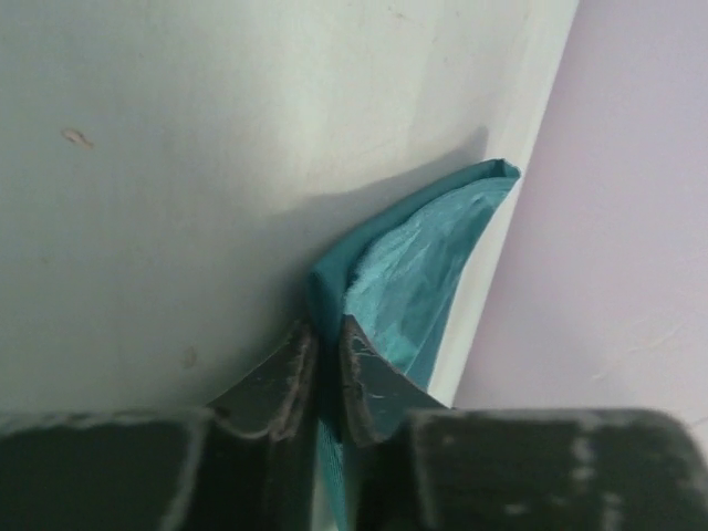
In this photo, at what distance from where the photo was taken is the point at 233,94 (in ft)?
0.288

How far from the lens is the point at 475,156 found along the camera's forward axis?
0.981ft

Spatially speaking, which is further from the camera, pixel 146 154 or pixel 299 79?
pixel 299 79

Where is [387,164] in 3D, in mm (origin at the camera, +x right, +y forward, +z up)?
(12, 170, 36)

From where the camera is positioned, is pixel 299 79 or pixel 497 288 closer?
pixel 299 79

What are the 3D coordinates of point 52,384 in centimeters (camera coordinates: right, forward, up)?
(-4.7, 7.1, -1.8)

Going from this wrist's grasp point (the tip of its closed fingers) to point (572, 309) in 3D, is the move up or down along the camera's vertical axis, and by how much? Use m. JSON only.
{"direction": "down", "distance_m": 0.039}

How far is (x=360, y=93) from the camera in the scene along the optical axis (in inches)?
5.27

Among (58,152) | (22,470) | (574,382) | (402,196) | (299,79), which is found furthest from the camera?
(574,382)

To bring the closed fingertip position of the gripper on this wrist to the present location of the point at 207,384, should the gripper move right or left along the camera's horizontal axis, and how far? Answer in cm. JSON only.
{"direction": "left", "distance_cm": 2.6}

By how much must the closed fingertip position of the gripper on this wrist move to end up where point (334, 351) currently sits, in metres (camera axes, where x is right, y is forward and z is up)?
(0.004, -0.042, -0.001)

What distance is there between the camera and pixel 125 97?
0.068 metres

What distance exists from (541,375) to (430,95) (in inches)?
22.92

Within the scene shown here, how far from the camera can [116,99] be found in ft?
0.218

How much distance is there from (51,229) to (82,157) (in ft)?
0.036

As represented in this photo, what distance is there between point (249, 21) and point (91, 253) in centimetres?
5.0

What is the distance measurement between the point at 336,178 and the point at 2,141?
0.091 m

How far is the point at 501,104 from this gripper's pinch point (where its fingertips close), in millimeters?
239

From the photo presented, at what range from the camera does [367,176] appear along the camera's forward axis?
0.519 ft

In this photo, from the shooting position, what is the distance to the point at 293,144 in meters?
0.112

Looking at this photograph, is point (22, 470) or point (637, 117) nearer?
point (22, 470)

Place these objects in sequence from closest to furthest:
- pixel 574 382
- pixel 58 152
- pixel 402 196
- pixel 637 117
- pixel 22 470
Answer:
pixel 22 470 < pixel 58 152 < pixel 402 196 < pixel 637 117 < pixel 574 382

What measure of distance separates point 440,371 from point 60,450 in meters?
0.480

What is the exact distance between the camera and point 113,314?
0.078 meters

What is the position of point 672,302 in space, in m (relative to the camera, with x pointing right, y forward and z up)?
(0.384, 0.589, -0.045)

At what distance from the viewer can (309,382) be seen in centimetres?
9.0

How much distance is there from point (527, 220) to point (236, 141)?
23.55 inches
